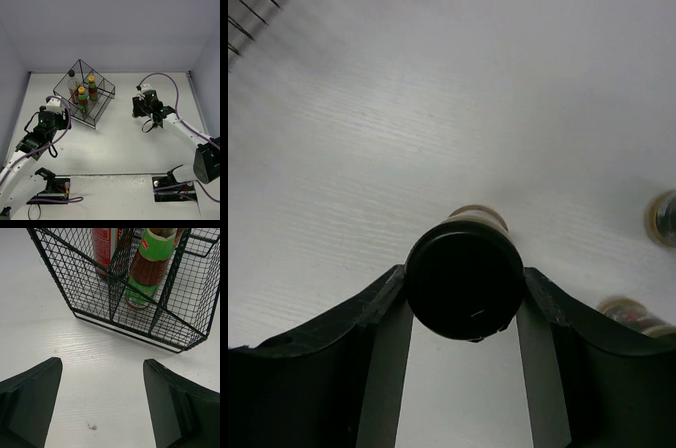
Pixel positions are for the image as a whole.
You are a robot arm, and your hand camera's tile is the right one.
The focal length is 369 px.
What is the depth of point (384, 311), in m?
0.097
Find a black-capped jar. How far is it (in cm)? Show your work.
Position in the image: (463, 297)
Edge pixels: (438, 225), (491, 334)
Apparent size = √((491 − 438)² + (334 − 225)²) = 121 px
True size ≈ 4.0 cm
Depth = focal length × true size / apparent size = 369 × 4.0 / 121 = 12.2 cm
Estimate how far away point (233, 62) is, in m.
0.271
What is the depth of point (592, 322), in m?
0.084
